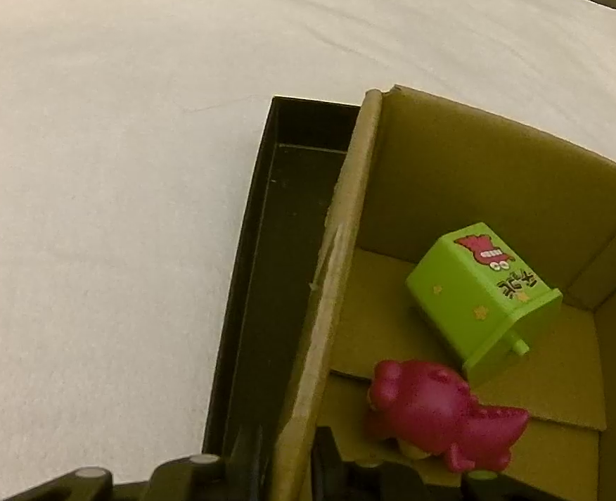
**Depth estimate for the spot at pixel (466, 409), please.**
About 19.1 centimeters.

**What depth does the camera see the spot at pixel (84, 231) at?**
About 27.4 centimeters.

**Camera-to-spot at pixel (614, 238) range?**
About 22.4 centimeters.

